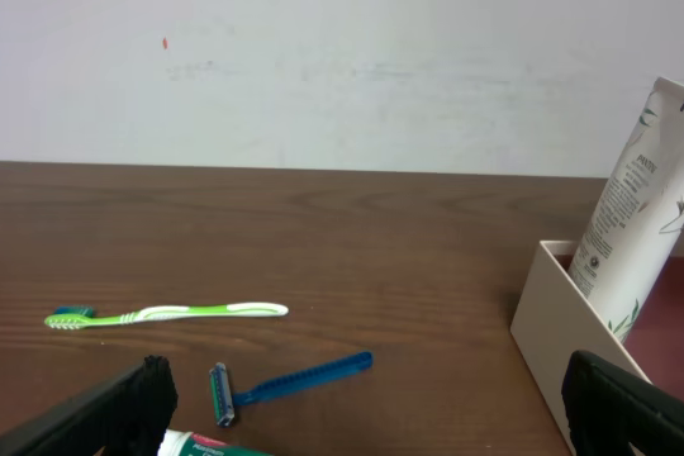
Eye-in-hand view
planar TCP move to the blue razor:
left: 52 mm, then down: 154 mm
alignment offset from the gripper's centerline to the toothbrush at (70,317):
left: 233 mm, then down: 137 mm
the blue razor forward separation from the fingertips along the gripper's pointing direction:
140 mm
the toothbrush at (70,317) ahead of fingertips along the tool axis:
193 mm
